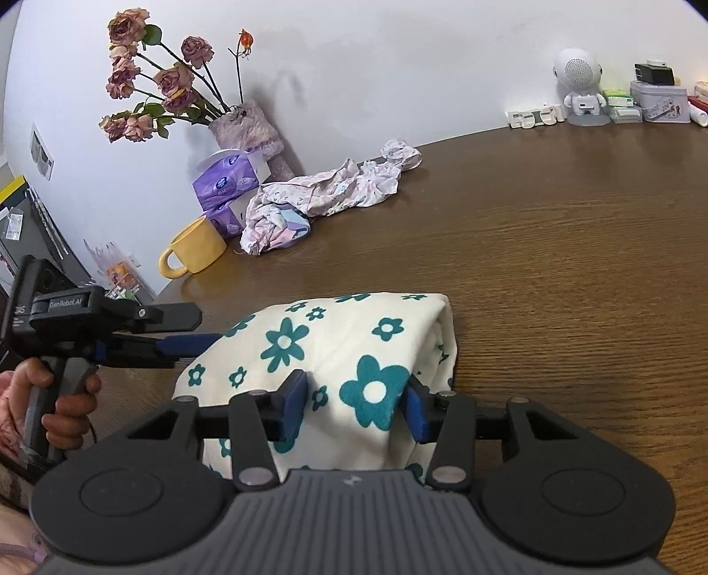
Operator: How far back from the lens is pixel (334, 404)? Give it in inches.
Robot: 4.9in
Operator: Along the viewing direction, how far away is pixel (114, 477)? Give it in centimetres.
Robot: 4.5cm
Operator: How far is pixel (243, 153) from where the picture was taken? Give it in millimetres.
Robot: 570mm
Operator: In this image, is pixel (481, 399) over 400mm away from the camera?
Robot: no
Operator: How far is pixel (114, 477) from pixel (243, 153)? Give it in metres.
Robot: 0.637m
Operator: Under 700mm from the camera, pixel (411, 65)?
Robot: yes
